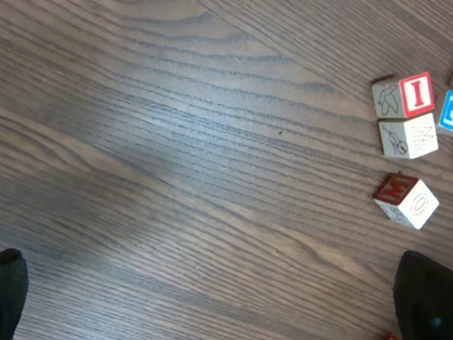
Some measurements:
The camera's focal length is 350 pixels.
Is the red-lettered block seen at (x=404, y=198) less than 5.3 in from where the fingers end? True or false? False
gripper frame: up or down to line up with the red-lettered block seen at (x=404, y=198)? Down
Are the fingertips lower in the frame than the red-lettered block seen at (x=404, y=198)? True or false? True
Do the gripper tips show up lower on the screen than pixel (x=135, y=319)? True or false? False
